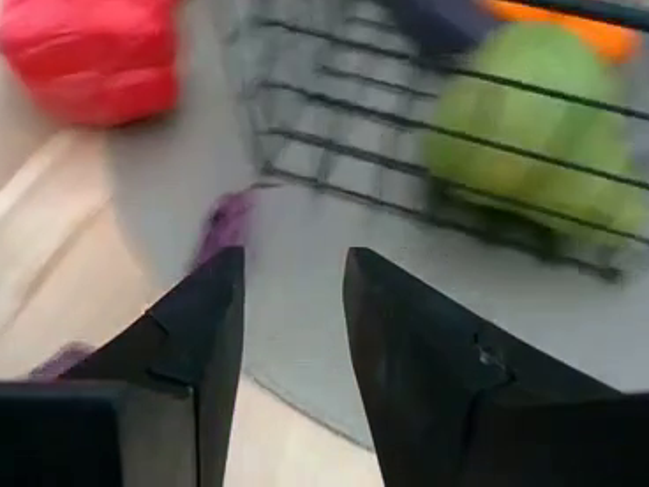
> Tell me how much farther the gripper must advance to line up with the basket at [339, 87]. In centimeters, please.
about 25.9 centimeters
> Is the target, the basket at [339, 87], left or right of where the fingers are?
right
